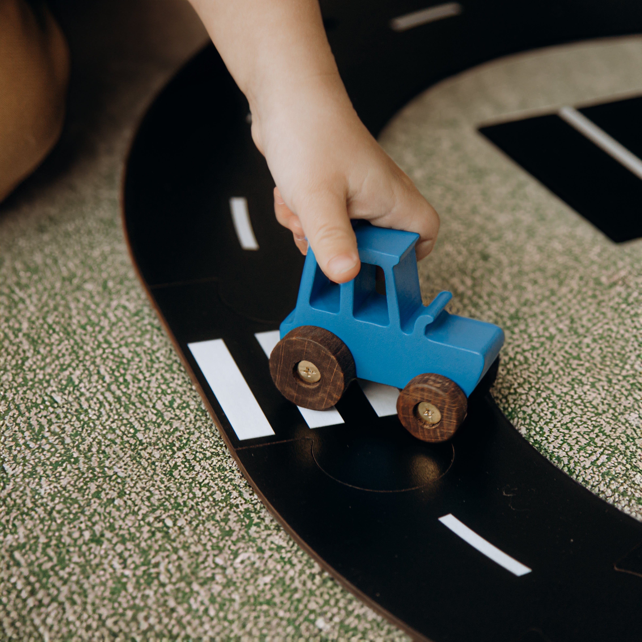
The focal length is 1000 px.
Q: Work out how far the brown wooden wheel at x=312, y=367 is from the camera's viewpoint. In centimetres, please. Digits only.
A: 44.6
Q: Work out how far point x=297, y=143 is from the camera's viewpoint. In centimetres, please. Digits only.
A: 43.5
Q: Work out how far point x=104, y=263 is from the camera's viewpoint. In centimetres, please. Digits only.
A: 56.9
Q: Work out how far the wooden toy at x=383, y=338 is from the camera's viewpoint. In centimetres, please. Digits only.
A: 43.8
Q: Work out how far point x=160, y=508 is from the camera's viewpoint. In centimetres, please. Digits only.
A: 42.4
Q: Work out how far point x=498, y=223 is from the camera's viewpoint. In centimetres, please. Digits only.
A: 62.0
